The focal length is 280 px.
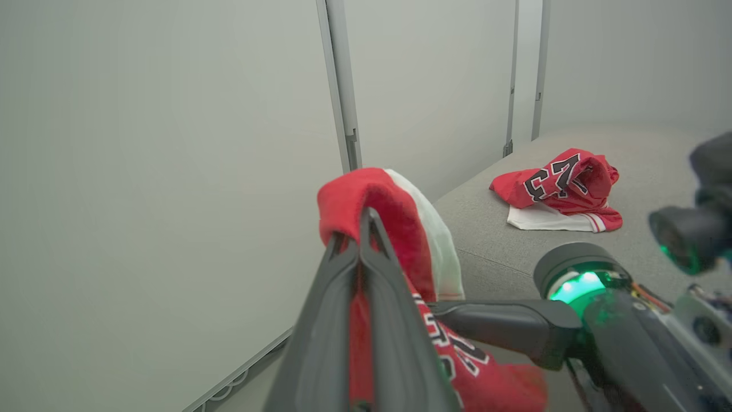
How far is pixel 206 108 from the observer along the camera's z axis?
1.548ft

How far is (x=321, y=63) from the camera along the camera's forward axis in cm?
61.7

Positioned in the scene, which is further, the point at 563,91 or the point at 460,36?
the point at 563,91

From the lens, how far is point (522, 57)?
4.320 feet

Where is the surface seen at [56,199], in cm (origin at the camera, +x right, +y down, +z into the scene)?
(-41.3, 0.5, 36.1)

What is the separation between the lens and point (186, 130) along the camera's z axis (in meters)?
0.457

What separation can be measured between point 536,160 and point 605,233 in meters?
0.372

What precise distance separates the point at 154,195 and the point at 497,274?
21.63 inches

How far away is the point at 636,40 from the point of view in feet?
3.059

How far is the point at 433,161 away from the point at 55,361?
1.030 metres

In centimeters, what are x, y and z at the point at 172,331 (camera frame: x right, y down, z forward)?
(-34.4, 24.3, 49.7)

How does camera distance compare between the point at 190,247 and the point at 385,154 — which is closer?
the point at 190,247

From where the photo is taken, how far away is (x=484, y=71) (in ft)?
3.876

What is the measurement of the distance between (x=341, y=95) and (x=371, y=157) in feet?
0.630

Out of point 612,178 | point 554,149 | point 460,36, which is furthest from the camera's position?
point 460,36

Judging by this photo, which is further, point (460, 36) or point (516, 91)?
point (516, 91)

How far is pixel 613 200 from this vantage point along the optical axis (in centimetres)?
48.1

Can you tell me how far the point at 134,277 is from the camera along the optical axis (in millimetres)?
442

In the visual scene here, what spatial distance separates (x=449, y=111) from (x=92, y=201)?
3.330ft

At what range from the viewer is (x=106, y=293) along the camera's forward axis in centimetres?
41.8

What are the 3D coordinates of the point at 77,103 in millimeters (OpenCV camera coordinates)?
(-381, -123, 359)

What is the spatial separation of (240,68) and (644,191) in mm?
764

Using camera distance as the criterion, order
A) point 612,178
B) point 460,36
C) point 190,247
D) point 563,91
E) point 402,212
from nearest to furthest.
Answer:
point 402,212 → point 612,178 → point 190,247 → point 460,36 → point 563,91
